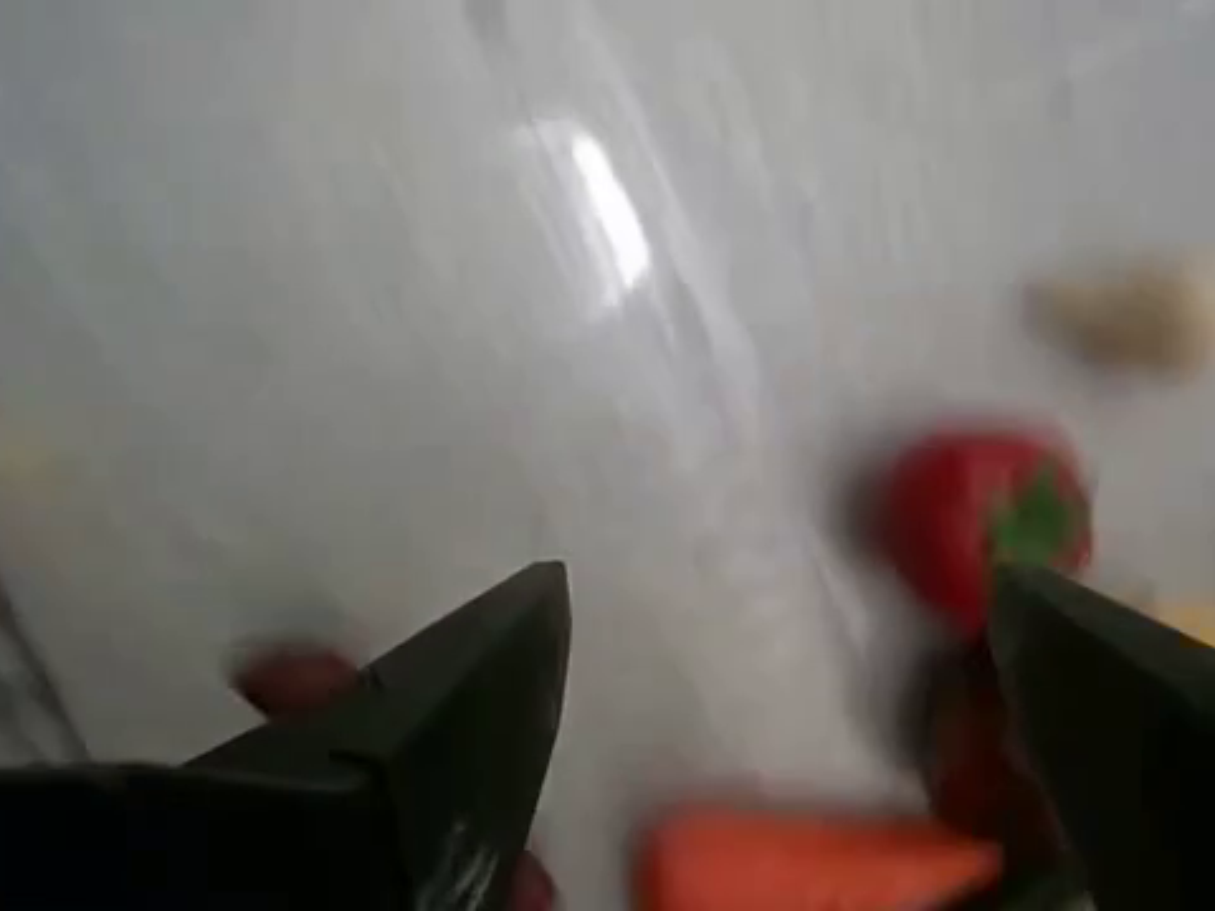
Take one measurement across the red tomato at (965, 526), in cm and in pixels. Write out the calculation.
Actual size ≈ 6.2 cm
Opposite edges: (902, 571), (1068, 456)
Apparent size = √((1068 − 902)² + (571 − 456)²) = 202 px
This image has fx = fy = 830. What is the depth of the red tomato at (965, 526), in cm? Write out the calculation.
Depth = focal length × actual size / apparent size = 830 × 6.2 / 202 = 25.5 cm
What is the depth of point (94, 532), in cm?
24.0
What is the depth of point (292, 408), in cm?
24.9
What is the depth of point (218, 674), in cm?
25.1
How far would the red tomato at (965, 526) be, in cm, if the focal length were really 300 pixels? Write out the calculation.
Depth = focal length × actual size / apparent size = 300 × 6.2 / 202 = 9.2 cm
